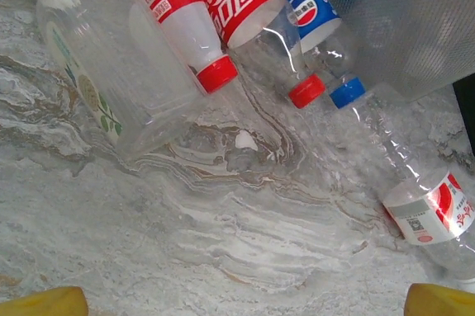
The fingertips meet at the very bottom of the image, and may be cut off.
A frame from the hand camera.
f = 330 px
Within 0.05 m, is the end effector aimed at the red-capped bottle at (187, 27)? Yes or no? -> no
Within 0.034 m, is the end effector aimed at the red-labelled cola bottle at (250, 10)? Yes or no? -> no
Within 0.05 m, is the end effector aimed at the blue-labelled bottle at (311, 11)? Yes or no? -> no
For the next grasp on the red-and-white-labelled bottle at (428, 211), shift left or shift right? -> right
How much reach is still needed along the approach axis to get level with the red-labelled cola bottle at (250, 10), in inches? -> 8.6 in
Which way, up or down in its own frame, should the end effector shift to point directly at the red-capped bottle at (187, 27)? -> up
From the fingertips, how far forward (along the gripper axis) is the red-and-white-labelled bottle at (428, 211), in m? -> 0.185 m
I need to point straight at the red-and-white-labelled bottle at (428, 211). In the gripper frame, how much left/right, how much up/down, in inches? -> right by 6.6 in, down by 3.1 in
